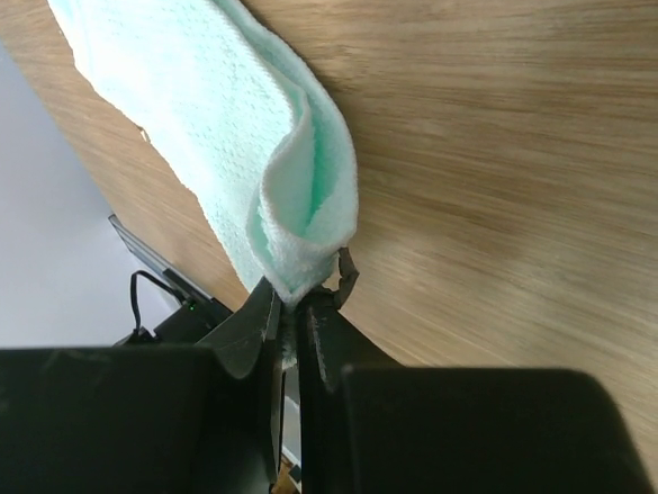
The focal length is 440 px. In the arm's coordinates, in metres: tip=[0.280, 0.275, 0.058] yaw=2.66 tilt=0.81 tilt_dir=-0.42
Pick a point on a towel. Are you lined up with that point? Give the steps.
Towel: pixel (244, 123)
Going straight down, the gripper lands at: (377, 207)
Gap right in the image: about -0.064 m
Gap up in the image: about 0.010 m
Image right, in the arm's axes = (cos(yaw), sin(yaw)) = (cos(2.66), sin(2.66)) = (-0.886, 0.463)
Image up, in the arm's axes = (-sin(yaw), cos(yaw)) = (-0.463, -0.886)
Move = gap right * image right + gap up * image up = -0.064 * (-0.886, 0.463) + 0.010 * (-0.463, -0.886) = (0.052, -0.038) m
Target = tip + move = (0.280, 0.275) + (0.052, -0.038) = (0.332, 0.237) m
Distance to move = sqrt(0.052^2 + (-0.038)^2) = 0.064 m
Lined up (within 0.02 m)? 0.064 >= 0.02, so no
